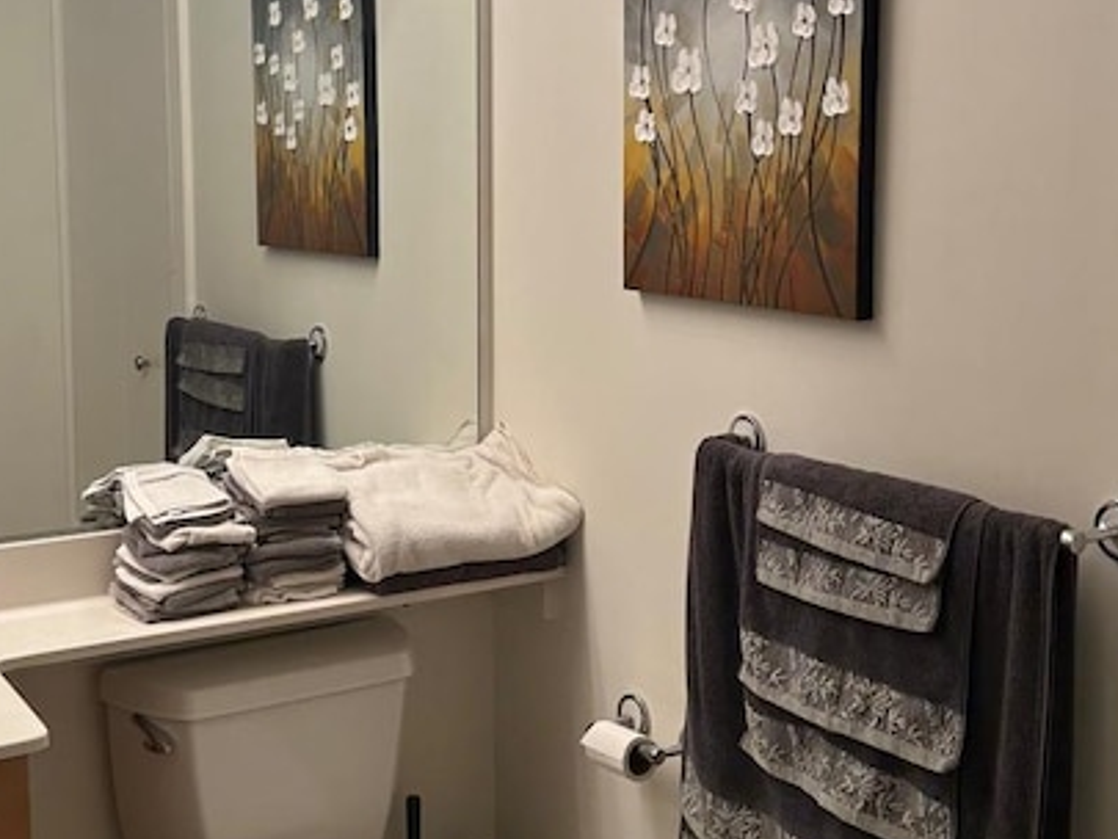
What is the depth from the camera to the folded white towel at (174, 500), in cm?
246.5
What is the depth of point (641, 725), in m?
2.63
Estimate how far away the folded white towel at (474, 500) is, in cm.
265.4
